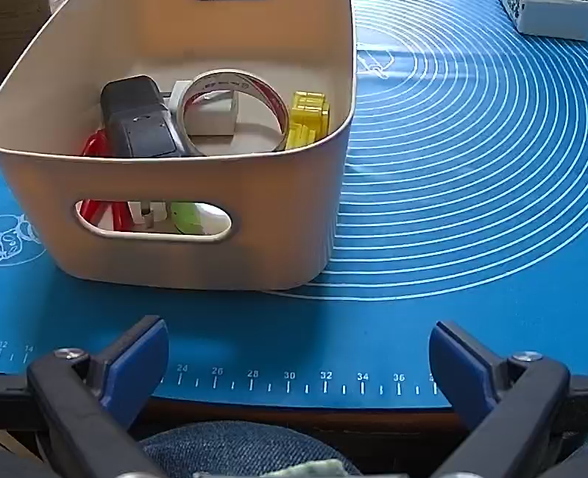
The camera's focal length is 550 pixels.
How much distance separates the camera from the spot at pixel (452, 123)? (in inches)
approximately 17.4 inches
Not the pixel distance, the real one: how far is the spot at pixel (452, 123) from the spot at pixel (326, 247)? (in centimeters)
approximately 19.8 centimeters
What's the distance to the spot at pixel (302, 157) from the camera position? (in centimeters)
approximately 23.8 centimeters
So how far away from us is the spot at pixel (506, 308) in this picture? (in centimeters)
approximately 32.0 centimeters
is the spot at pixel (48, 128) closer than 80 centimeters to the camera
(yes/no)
yes
